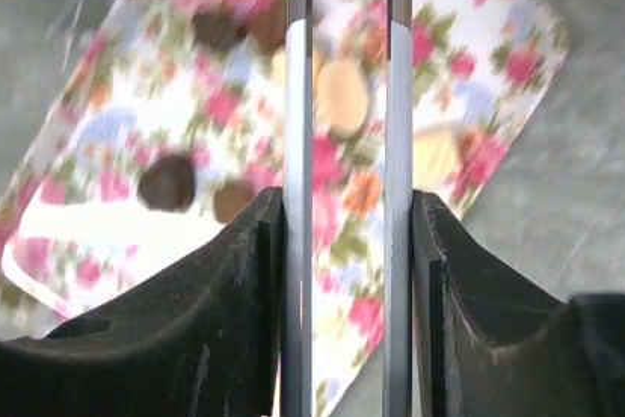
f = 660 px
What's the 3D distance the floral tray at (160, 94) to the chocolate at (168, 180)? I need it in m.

0.047 metres

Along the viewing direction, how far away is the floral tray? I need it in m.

0.356 metres

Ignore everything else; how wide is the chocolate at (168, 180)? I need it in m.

0.029 metres

